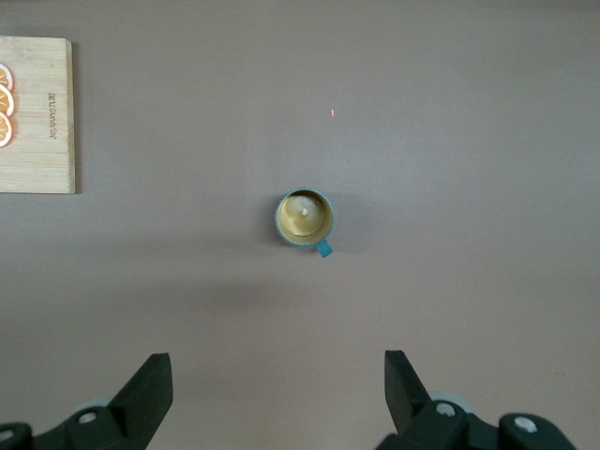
Would the gripper still be short of the cup at <305, 211> after advancing 30 cm in the direction it points?

yes

The cup at <305, 211>, left of the hand or right of it?

right

